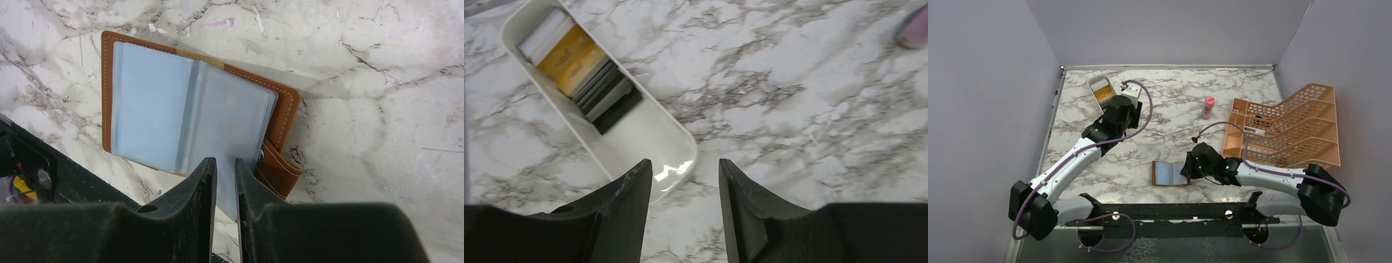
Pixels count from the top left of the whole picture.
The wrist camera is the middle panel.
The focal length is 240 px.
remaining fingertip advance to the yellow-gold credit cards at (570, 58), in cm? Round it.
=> Approx. 25cm.
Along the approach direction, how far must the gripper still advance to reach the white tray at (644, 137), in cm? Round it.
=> Approx. 14cm.
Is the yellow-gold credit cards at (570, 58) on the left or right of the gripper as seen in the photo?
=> Left.
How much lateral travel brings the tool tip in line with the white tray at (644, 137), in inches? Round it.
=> 3in to the left.
